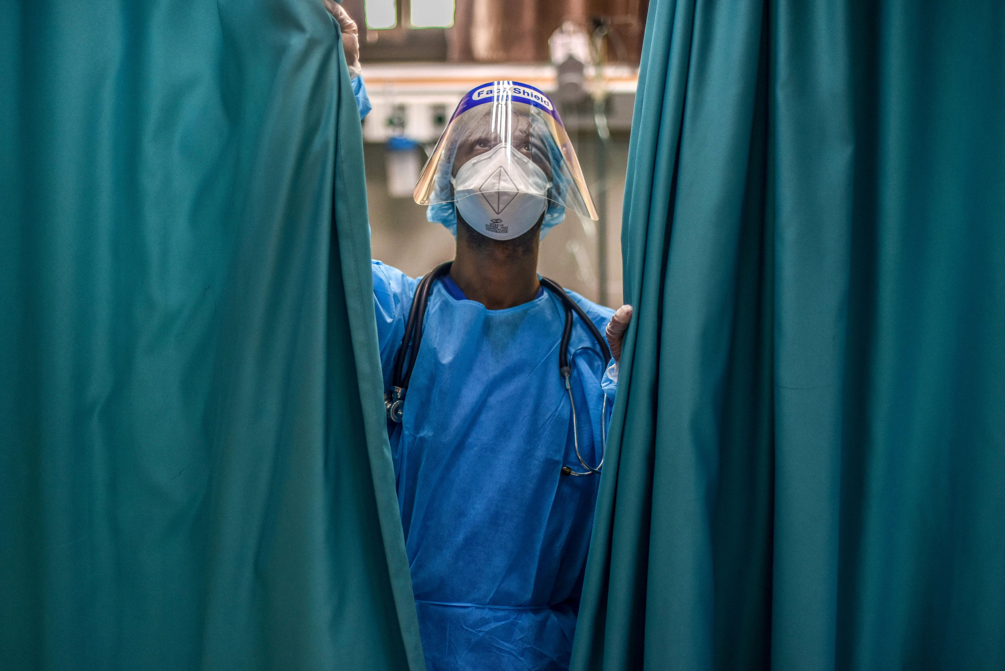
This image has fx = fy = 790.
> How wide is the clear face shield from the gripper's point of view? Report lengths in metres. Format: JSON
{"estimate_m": 0.26}
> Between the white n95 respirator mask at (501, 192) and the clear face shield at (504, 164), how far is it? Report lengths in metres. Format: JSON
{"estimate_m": 0.05}
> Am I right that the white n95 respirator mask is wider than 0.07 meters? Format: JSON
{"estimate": true}
